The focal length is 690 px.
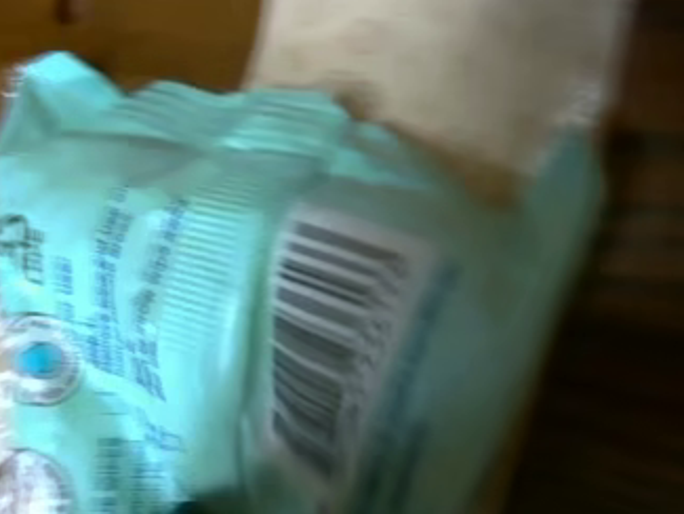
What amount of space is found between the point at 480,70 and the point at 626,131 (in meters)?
0.02

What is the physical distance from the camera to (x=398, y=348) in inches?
2.89

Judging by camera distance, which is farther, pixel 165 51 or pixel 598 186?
pixel 165 51

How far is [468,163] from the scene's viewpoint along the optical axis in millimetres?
82

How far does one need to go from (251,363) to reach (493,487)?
41 millimetres

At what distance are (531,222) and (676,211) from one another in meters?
0.01

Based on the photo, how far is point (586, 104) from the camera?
0.254 feet

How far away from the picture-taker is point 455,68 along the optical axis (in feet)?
0.27

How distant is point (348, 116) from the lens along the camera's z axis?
0.09 m

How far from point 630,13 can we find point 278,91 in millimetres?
43

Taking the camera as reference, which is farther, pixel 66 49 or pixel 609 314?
pixel 66 49

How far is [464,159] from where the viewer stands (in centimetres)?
8.2

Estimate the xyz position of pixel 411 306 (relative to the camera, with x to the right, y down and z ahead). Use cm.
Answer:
(0.7, 0.5, 7.3)

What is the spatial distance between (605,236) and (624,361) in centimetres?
1.5

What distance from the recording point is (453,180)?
8.2 centimetres

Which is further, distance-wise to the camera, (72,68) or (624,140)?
(72,68)

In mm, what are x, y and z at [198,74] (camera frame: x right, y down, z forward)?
(-21, -26, 99)

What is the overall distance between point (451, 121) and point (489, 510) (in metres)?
0.06

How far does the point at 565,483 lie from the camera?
3.56 inches

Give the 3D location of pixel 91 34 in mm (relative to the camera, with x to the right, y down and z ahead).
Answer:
(-40, -35, 108)

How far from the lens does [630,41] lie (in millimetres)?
74
